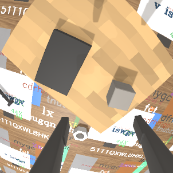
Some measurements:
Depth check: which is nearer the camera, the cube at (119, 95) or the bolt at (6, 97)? cube
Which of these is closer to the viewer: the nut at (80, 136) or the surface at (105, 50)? surface at (105, 50)
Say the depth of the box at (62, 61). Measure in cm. 21.6
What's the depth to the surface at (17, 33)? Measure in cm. 22.1
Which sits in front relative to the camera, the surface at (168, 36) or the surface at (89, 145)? surface at (168, 36)
